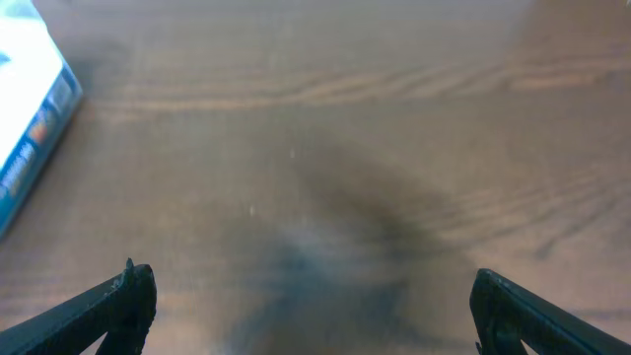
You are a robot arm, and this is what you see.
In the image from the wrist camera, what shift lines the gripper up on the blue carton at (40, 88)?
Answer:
9.1 in left / 1.1 in up
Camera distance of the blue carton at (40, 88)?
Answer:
10.5 in
